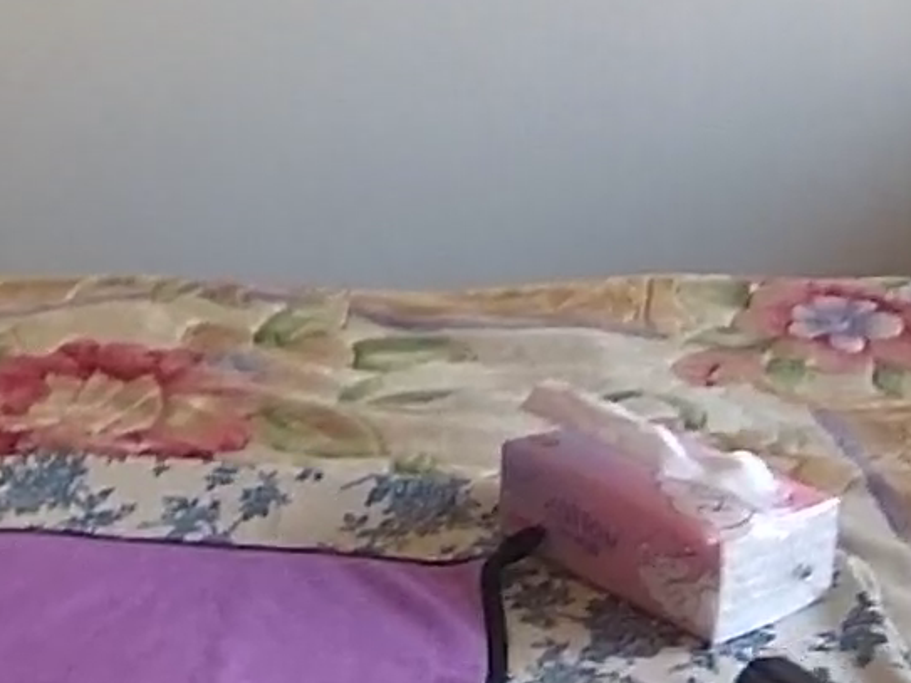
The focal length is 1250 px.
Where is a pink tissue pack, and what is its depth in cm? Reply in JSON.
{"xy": [695, 532], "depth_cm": 53.2}
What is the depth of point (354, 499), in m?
0.705
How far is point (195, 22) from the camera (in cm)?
184.4
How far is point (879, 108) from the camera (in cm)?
172.6
